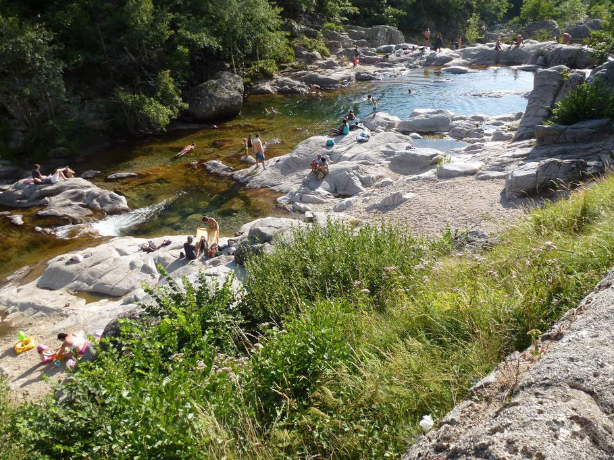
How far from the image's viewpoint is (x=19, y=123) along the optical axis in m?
23.9

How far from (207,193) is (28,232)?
6.96 m

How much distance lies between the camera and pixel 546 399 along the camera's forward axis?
7.60 ft

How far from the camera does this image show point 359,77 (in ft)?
121

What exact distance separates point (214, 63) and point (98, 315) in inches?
950

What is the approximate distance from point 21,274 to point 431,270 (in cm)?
1385

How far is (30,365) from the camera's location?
34.8 feet

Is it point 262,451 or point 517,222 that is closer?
point 262,451

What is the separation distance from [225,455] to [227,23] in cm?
3062

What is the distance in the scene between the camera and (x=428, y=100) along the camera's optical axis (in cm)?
2882

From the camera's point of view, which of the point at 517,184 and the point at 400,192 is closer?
the point at 517,184

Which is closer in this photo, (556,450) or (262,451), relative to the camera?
(556,450)

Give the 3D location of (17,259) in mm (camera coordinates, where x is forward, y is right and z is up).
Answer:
(15494, -10168, -1035)

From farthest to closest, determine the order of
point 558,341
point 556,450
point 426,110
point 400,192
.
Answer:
point 426,110 > point 400,192 > point 558,341 > point 556,450

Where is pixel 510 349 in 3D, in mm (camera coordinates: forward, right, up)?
(3778, 1807, -1065)

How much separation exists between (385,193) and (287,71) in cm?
2471

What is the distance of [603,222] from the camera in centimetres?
582

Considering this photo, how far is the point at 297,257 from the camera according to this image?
7559 millimetres

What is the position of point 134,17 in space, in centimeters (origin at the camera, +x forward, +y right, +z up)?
(2402, -950, 1173)

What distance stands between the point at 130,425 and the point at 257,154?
17782 millimetres

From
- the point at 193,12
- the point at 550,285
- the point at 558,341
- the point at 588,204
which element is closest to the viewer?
the point at 558,341

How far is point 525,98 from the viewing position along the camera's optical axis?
2618cm

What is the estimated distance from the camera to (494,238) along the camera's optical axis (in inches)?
329
